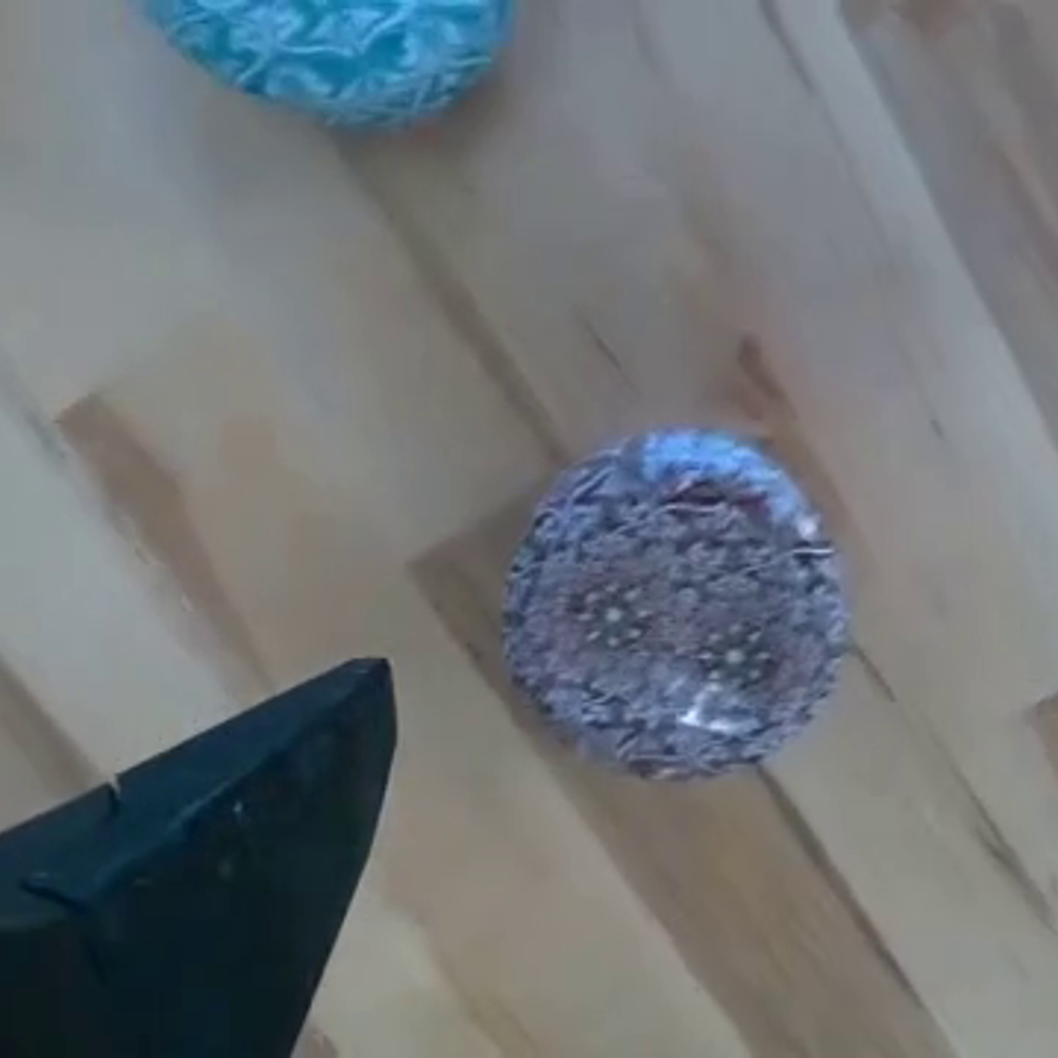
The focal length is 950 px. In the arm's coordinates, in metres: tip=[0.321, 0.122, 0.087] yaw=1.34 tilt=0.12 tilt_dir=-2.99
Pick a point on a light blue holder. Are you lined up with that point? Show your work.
Light blue holder: pixel (339, 54)
Spot straight below the gripper: (746, 562)
Gap right in the picture ≈ -0.063 m
Gap up in the picture ≈ 0.079 m
Picture right, in the arm's axes = (cos(yaw), sin(yaw)) = (cos(1.34), sin(1.34)) = (0.229, 0.973)
Picture up, in the arm's axes = (-sin(yaw), cos(yaw)) = (-0.973, 0.229)
Move = gap right × picture right + gap up × picture up = -0.063 × (0.229, 0.973) + 0.079 × (-0.973, 0.229) = (-0.091, -0.043) m
New position = tip + move = (0.321, 0.122) + (-0.091, -0.043) = (0.230, 0.079) m
Length of the move = √((-0.091)² + (-0.043)²) = 0.101 m
Lined up (within 0.02 m)? 0.101 ≥ 0.02, so no
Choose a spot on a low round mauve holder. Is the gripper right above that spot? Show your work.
Low round mauve holder: pixel (677, 601)
Spot straight below the gripper: (746, 562)
Gap right in the picture ≈ -0.012 m
Gap up in the picture ≈ -0.007 m
Picture right, in the arm's axes = (cos(yaw), sin(yaw)) = (cos(1.34), sin(1.34)) = (0.229, 0.973)
Picture up, in the arm's axes = (-sin(yaw), cos(yaw)) = (-0.973, 0.229)
Move = gap right × picture right + gap up × picture up = -0.012 × (0.229, 0.973) + (-0.007) × (-0.973, 0.229) = (0.004, -0.013) m
New position = tip + move = (0.321, 0.122) + (0.004, -0.013) = (0.325, 0.109) m
Length of the move = √(0.004² + (-0.013)²) = 0.014 m
Lined up (within 0.02 m)? 0.014 < 0.02, so yes
